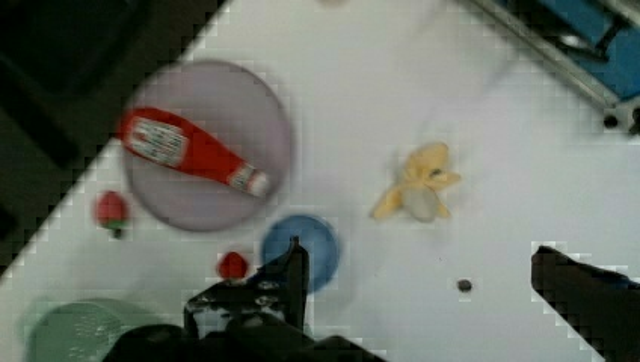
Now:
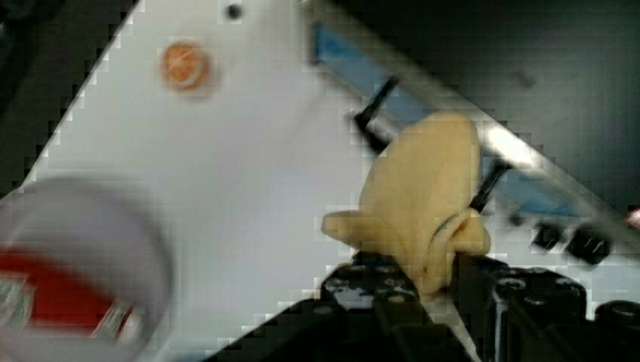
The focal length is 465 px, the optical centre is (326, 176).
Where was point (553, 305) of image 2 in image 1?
on the gripper
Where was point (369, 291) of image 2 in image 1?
on the gripper
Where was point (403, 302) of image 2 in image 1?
on the gripper
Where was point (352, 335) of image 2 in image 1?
on the gripper
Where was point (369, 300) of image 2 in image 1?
on the gripper
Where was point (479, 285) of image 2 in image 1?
on the gripper
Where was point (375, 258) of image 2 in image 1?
on the gripper
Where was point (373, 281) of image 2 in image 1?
on the gripper
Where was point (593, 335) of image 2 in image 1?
on the gripper
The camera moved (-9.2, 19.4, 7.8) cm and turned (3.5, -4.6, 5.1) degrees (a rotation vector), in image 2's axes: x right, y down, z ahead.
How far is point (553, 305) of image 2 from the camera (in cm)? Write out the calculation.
Same point in image 1: it moves with the camera, so can't triangulate
Depth by eye ≈ 11.1 cm
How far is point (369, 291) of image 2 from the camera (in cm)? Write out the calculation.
Same point in image 1: it moves with the camera, so can't triangulate
Depth by eye ≈ 11.6 cm
